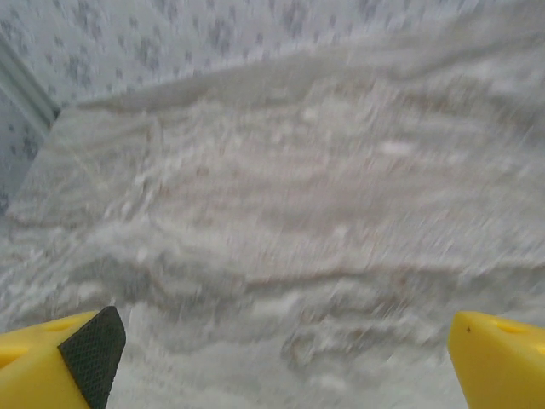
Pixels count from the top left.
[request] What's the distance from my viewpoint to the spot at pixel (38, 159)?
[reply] 44.1cm.
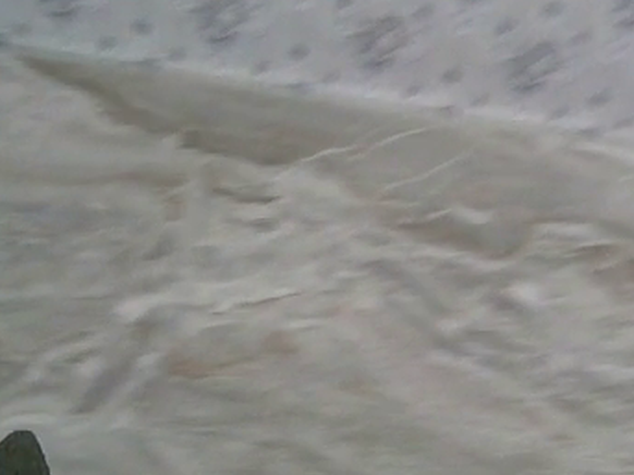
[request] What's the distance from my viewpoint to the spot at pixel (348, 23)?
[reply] 51.9cm.
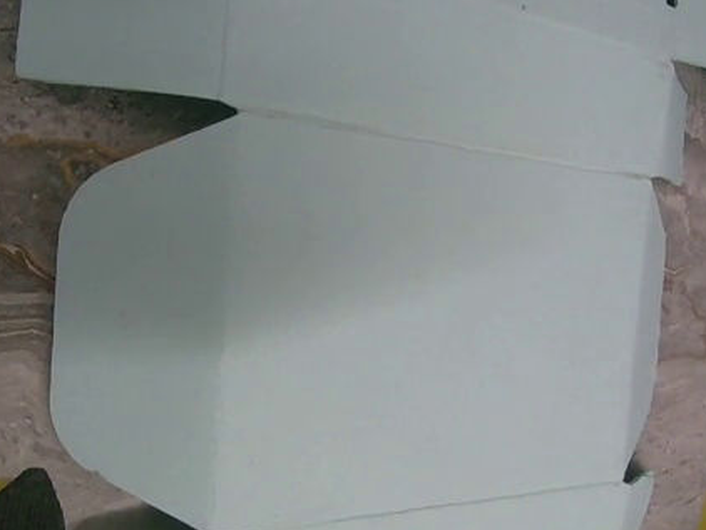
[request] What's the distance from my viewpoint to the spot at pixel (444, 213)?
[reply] 18.7cm.
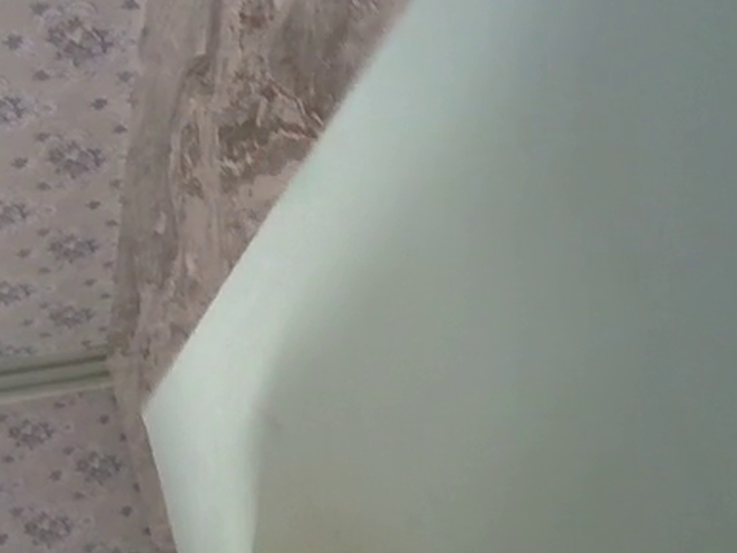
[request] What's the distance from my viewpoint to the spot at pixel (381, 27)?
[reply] 24.9cm.
